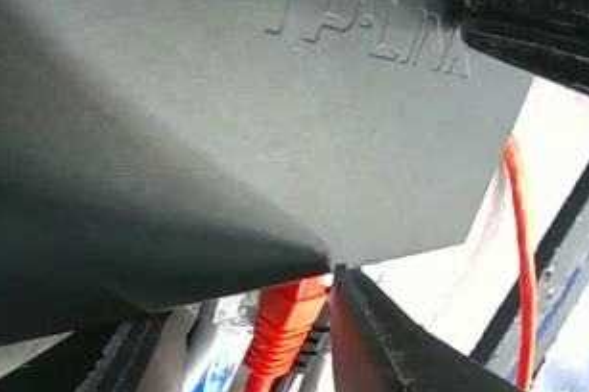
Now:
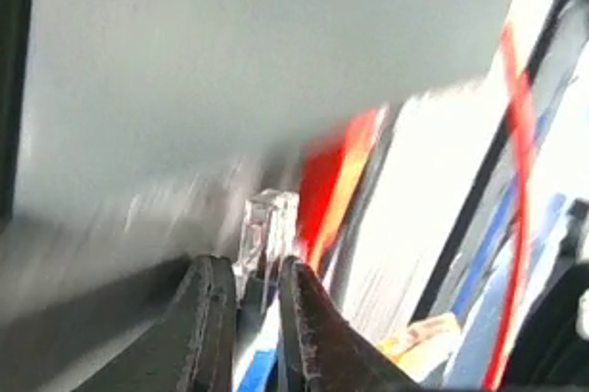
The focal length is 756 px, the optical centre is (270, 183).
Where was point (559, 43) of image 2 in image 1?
out of view
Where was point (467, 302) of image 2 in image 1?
out of view
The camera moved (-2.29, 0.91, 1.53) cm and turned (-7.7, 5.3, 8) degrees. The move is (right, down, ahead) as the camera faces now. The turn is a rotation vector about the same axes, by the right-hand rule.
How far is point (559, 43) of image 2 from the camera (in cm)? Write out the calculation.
Same point in image 1: out of view, so can't triangulate
Depth by eye ~ 41.7 cm
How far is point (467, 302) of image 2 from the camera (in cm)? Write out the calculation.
Same point in image 1: out of view, so can't triangulate
Depth by eye ~ 46.3 cm
